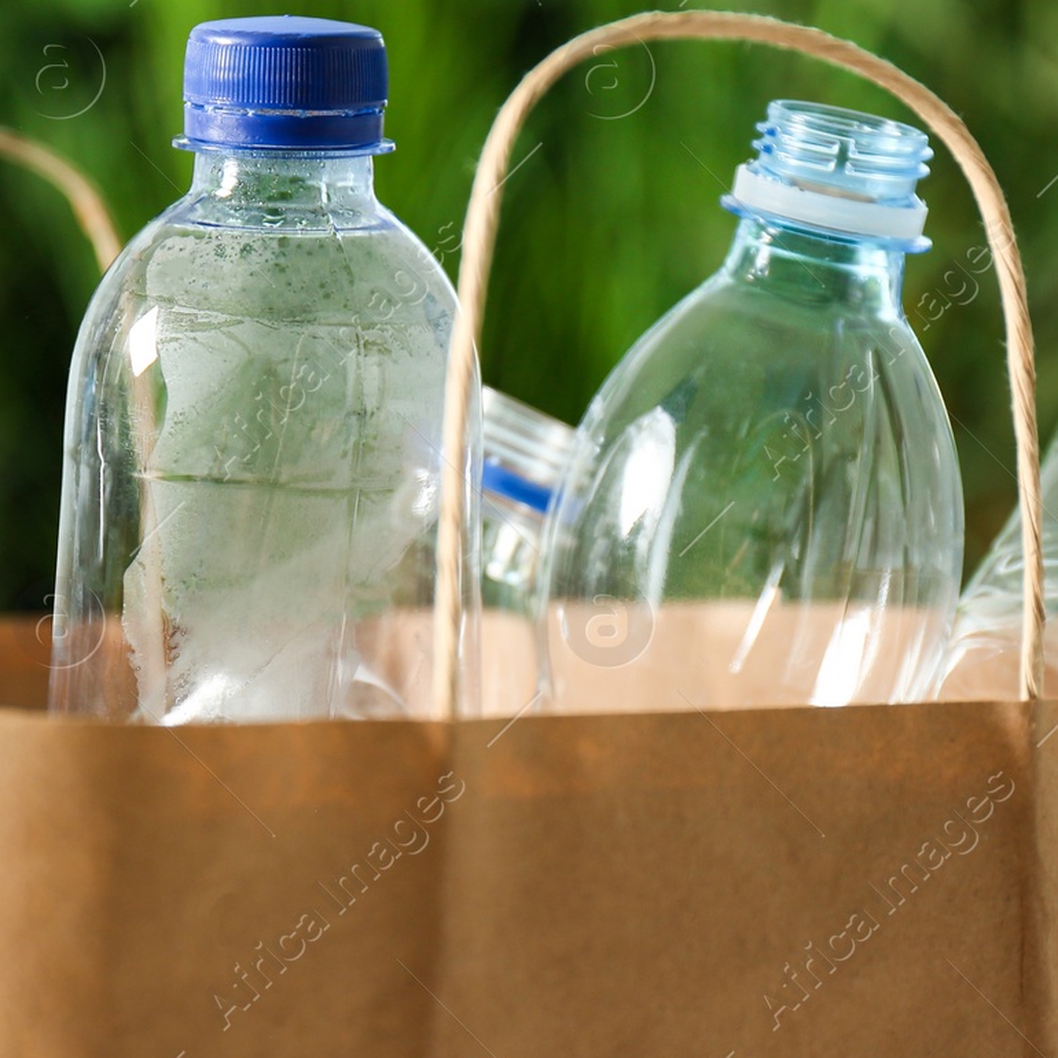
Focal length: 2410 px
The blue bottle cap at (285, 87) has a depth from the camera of 35.3 centimeters.
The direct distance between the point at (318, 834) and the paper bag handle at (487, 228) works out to 8.0 centimeters.
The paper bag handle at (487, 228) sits 31.4 centimeters from the camera.
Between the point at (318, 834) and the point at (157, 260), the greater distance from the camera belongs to the point at (157, 260).
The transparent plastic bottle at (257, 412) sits 39.7 centimeters from the camera.
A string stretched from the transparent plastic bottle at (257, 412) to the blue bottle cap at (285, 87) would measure 6.6 centimeters.
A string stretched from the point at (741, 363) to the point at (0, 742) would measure 15.8 centimeters.
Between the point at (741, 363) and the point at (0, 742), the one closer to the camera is the point at (0, 742).
